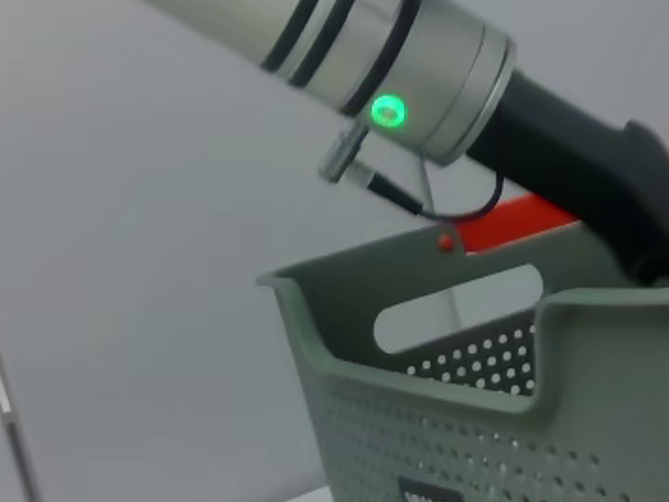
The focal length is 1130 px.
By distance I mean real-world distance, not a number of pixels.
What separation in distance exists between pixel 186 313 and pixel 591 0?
0.366 metres

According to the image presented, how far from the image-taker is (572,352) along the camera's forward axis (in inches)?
12.98

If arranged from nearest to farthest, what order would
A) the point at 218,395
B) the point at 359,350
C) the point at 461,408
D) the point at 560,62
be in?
the point at 461,408, the point at 359,350, the point at 560,62, the point at 218,395

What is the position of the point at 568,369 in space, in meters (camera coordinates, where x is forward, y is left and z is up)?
(0.335, -0.069, -0.035)

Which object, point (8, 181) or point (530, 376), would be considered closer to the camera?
point (530, 376)

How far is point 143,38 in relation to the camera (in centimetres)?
83.5

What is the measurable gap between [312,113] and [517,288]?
0.209 meters

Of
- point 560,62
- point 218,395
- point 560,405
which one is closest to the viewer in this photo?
point 560,405

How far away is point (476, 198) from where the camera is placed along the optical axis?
34.20 inches

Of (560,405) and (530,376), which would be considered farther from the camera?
(530,376)

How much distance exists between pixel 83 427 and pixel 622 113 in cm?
43.7

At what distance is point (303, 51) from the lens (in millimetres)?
476

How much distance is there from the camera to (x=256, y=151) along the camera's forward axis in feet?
2.853

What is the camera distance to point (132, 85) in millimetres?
834

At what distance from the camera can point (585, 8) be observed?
0.711 meters

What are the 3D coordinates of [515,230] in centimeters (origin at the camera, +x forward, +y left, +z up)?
(66.9, -10.7, 1.2)

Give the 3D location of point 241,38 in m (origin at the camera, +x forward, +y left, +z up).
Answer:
(0.480, 0.039, 0.089)

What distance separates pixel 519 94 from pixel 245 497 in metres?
0.486

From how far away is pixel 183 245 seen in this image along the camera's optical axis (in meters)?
0.851

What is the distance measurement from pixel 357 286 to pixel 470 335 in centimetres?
7.8

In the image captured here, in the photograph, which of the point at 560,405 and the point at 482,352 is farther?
the point at 482,352

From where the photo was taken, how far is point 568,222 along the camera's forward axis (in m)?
0.678

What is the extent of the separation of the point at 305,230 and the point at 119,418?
0.201 metres
